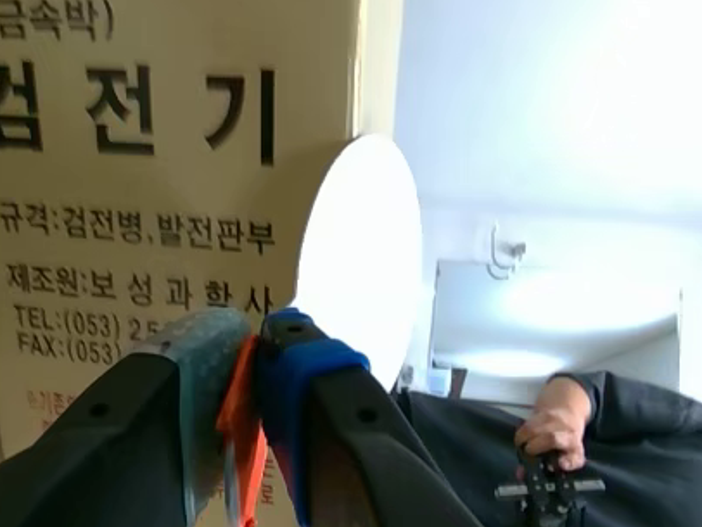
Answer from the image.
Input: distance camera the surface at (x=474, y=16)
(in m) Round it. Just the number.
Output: 1.7
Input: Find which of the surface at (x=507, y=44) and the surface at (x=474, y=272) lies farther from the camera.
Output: surface at (x=474, y=272)
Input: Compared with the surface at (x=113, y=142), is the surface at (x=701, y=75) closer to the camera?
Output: No.
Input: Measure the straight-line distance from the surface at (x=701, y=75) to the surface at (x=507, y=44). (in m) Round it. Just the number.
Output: 0.5
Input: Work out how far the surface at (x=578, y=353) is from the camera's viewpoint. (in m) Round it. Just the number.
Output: 3.1
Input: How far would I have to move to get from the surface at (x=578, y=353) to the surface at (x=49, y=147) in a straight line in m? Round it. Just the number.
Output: 3.2
